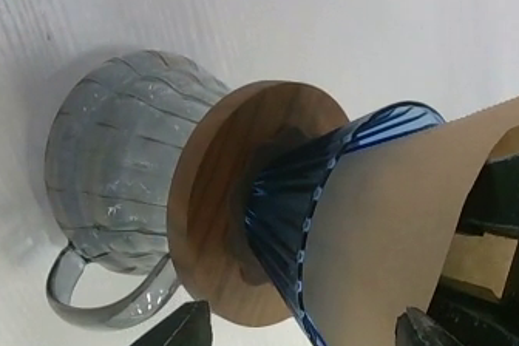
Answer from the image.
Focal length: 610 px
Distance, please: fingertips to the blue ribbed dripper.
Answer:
Looks like 6.4 cm.
